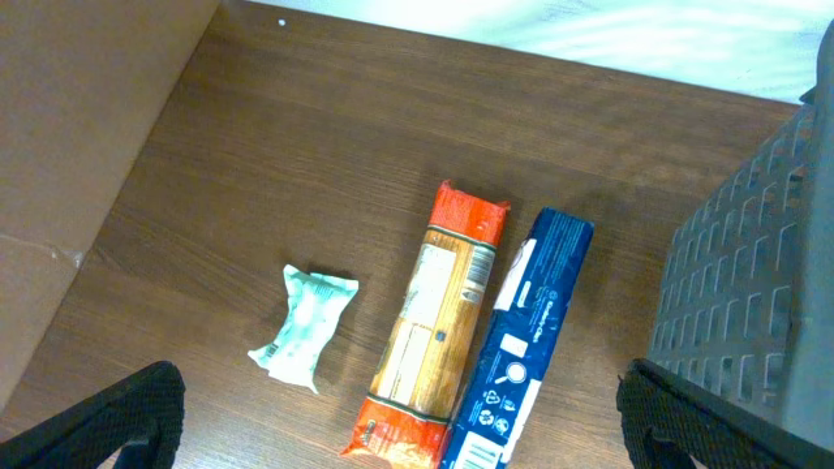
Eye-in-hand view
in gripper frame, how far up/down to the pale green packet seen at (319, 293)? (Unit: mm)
In the gripper frame, the vertical correction needed to align with the pale green packet seen at (319, 293) is 182 mm down.
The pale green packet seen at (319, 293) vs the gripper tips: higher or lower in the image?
The pale green packet seen at (319, 293) is higher in the image.
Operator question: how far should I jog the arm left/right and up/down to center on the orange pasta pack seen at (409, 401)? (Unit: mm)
Just 8 mm to the left and 251 mm down.
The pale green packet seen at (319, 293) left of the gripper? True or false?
true
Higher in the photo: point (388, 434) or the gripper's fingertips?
In the photo, the gripper's fingertips appear higher than point (388, 434).
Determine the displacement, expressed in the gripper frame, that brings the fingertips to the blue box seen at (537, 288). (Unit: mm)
The hand-frame displacement from the fingertips to the blue box seen at (537, 288) is 110 mm to the right, 144 mm down and 258 mm forward.
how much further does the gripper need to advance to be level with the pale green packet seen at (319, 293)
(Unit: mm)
Roughly 305 mm ahead of the tips.
